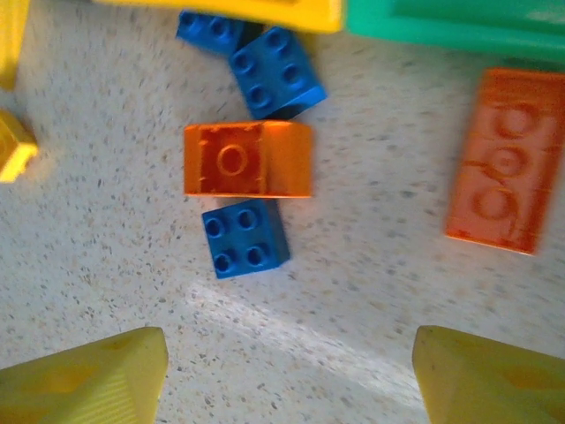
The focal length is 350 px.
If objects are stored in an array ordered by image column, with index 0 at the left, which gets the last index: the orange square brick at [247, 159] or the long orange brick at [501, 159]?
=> The long orange brick
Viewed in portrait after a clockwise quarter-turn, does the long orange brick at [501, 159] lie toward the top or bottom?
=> Bottom
